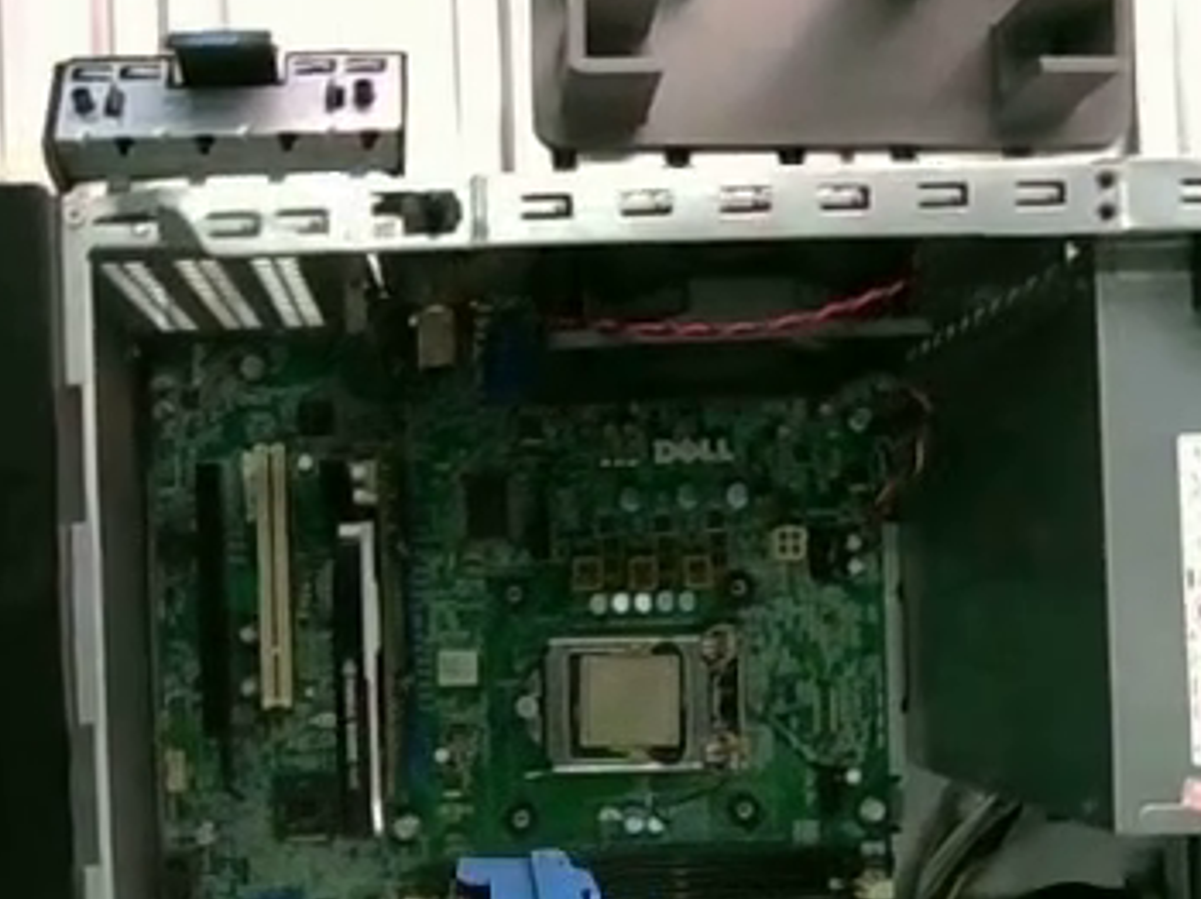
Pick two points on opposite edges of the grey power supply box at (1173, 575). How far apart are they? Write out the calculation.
Physical span ≈ 13.7 cm
Endpoints: (1173, 245), (1173, 832)
Apparent span = 832 − 245 = 587 px
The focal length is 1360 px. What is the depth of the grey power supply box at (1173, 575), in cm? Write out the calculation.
Distance = focal length × physical span / apparent span = 1360 × 13.7 / 587 = 31.7 cm
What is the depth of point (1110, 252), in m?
0.314
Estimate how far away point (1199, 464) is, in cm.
31.5
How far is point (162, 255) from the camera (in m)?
0.308
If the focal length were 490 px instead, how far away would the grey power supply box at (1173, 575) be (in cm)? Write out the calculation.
Distance = focal length × physical span / apparent span = 490 × 13.7 / 587 = 11.4 cm
